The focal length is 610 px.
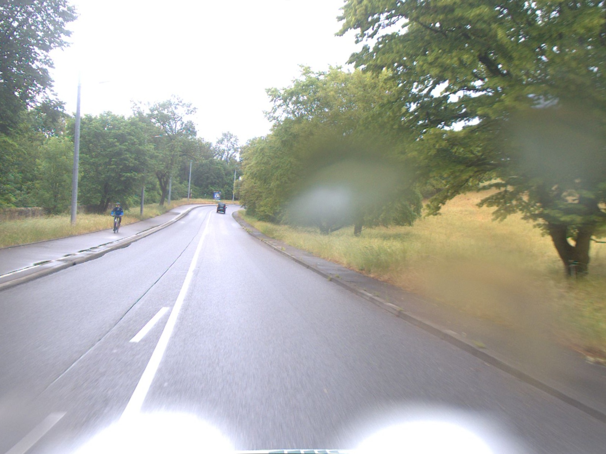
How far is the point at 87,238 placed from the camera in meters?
31.5

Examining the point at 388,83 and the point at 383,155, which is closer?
the point at 383,155

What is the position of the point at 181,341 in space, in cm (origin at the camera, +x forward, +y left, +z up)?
(775, 155, -140)

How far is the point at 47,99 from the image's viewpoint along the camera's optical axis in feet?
92.4

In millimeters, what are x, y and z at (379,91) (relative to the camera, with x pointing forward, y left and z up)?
(18774, -2345, 3966)

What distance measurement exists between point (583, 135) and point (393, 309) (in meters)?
6.12

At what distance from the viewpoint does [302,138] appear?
150ft

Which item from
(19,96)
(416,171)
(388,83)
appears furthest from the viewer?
(19,96)

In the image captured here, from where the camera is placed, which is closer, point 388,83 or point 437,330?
point 437,330

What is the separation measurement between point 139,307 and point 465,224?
72.9 m

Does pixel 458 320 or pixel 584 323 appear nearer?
pixel 584 323

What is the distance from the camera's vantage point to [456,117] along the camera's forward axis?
1707 centimetres

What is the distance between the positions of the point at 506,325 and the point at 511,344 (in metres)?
1.72

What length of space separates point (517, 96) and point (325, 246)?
1328 cm

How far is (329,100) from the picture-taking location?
44.6m

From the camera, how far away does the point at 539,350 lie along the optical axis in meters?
7.39

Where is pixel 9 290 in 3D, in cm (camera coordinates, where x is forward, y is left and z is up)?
(1265, 615, -127)

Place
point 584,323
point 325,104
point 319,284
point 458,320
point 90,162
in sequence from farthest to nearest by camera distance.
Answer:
point 90,162 > point 325,104 > point 319,284 > point 458,320 > point 584,323

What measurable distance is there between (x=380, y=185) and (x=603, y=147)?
5.34 meters

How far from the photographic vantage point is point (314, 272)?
61.3 ft

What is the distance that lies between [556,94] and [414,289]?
196 inches

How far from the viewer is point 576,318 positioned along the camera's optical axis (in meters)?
8.41

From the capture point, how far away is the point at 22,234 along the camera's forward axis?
2711 centimetres
